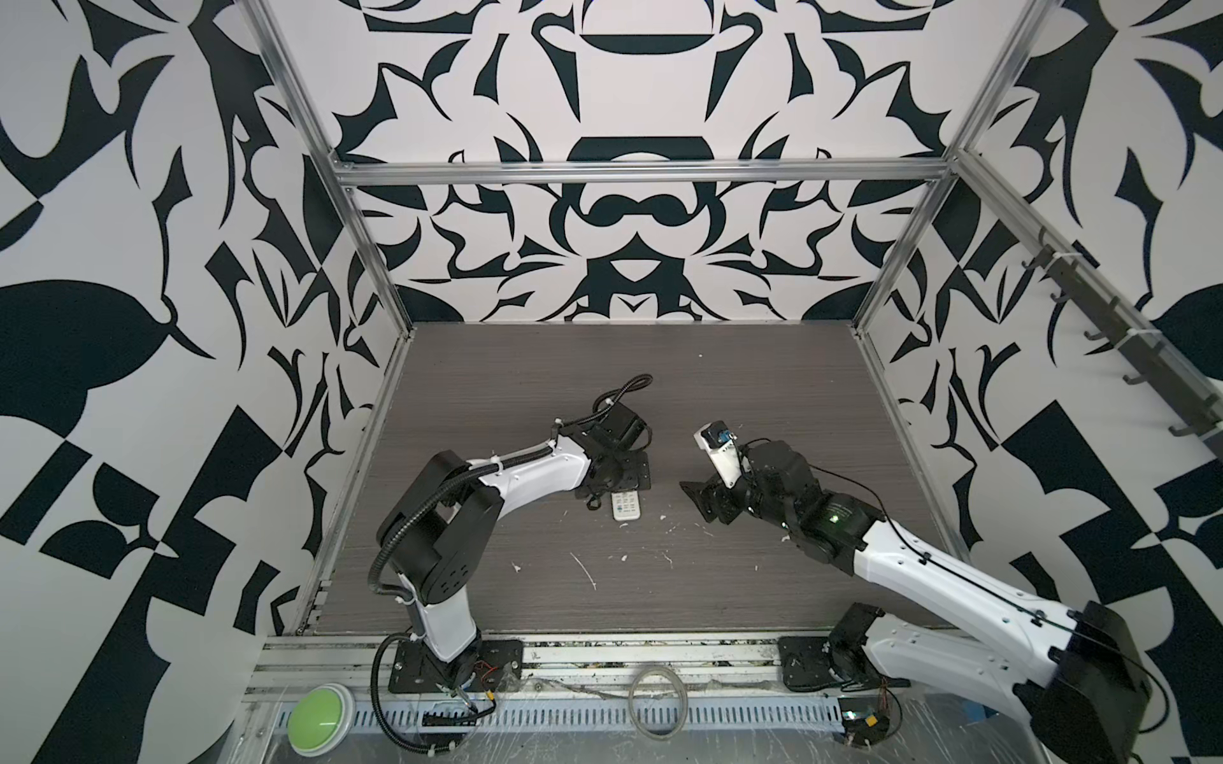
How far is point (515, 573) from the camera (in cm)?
85.1
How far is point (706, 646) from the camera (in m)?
0.785
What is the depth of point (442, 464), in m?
0.503
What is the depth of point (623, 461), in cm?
83.8
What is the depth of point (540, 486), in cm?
57.1
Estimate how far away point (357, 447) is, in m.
1.063
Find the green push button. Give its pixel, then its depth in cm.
(323, 714), 70.9 cm
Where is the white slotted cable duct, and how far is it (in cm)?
(510, 718), 71.3 cm
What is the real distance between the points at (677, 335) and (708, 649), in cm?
71.0
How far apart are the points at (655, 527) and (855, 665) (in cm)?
36.7
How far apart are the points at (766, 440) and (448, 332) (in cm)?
88.6
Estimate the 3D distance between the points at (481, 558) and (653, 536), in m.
0.452
